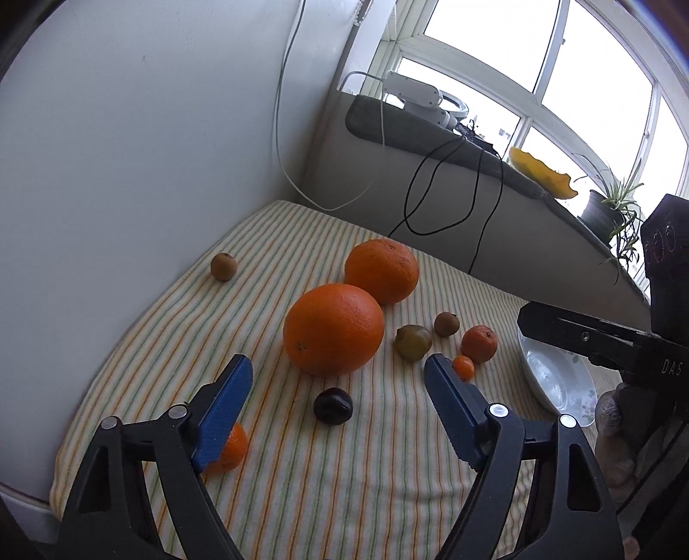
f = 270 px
straight-line distance the striped cloth at pixel (345,474) to the small dark plum at pixel (333,406) ... 1.8 in
which farther the spot at pixel (448,176) or the small dark plum at pixel (333,406) ... The spot at pixel (448,176)
distance camera to the striped cloth at pixel (345,474) ... 5.1 in
depth separation the spot at pixel (439,345) to the spot at pixel (386,218) ... 10.0 in
